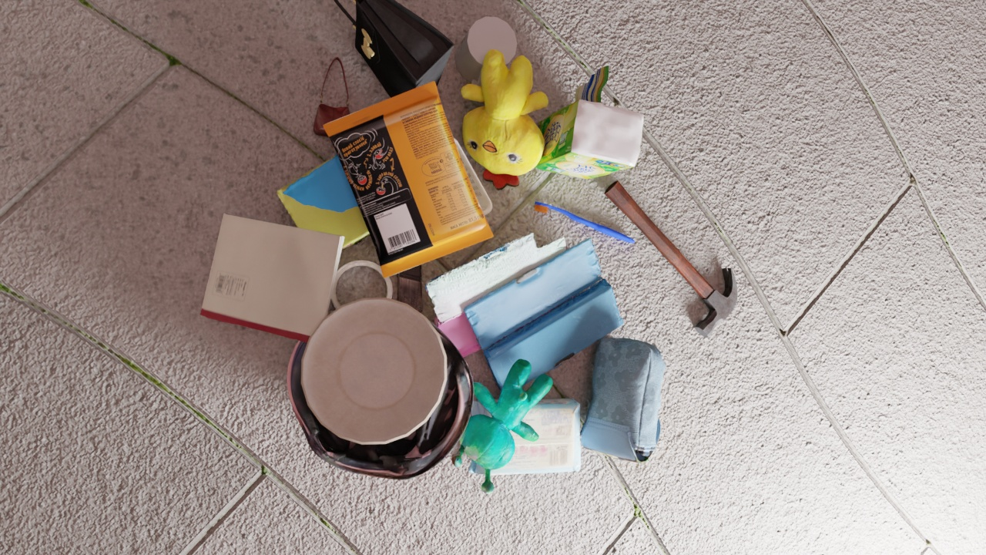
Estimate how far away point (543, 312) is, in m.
1.07
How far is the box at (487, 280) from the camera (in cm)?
106.9
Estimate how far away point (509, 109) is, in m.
1.00
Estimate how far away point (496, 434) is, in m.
0.99
